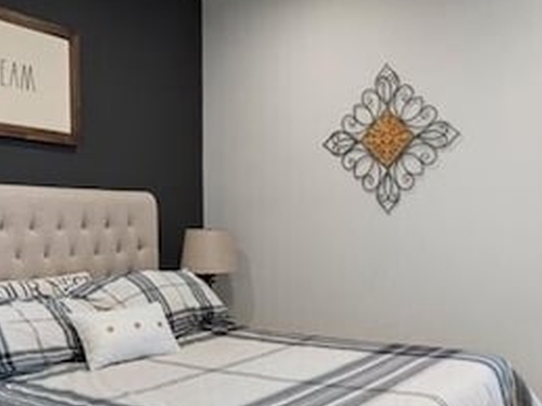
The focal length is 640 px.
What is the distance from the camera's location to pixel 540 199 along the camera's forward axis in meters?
3.13

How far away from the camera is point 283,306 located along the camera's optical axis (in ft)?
13.2

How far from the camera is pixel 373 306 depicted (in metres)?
3.66

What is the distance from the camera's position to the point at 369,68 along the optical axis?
146 inches

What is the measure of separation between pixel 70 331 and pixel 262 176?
6.02 ft

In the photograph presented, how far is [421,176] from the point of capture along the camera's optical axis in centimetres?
350

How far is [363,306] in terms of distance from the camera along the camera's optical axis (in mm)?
3698

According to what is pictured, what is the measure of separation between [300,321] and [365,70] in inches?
62.2

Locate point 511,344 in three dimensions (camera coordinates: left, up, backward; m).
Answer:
(-1.25, -0.74, -3.20)

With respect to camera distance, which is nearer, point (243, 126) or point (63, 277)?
point (63, 277)

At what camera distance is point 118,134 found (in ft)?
12.6

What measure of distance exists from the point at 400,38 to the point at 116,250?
1997 millimetres

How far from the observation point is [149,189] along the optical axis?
4.06 m

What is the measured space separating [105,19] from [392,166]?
72.7 inches

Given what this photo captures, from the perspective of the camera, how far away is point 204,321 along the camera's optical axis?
324cm

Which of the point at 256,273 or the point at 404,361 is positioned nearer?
the point at 404,361

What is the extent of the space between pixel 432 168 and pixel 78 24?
6.87 ft

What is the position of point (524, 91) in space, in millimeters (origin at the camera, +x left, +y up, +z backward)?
(-1298, 568, -3199)

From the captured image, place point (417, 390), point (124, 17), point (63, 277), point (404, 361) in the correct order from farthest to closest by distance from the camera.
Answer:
point (124, 17)
point (63, 277)
point (404, 361)
point (417, 390)

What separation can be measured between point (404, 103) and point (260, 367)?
71.7 inches

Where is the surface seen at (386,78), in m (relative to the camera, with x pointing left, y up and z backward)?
(-0.66, 0.71, -3.63)

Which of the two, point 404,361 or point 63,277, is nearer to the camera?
point 404,361

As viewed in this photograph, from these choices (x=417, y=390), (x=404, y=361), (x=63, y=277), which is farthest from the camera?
(x=63, y=277)
